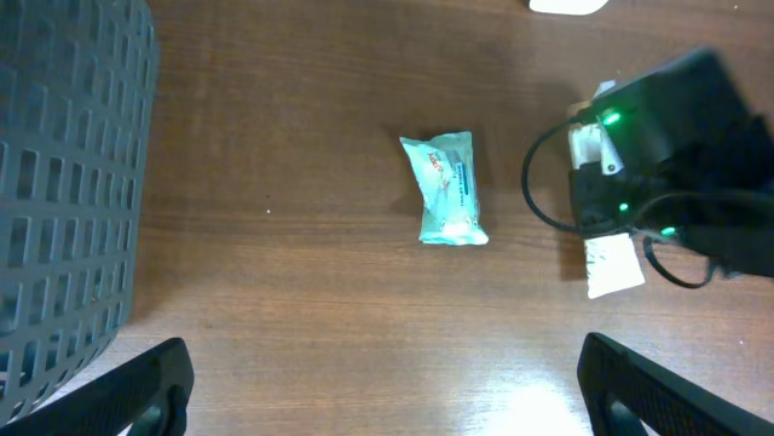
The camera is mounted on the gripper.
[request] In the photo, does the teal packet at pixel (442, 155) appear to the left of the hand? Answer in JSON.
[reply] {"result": false}
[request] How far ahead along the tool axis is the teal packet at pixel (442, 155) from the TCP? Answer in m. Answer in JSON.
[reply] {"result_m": 0.317}
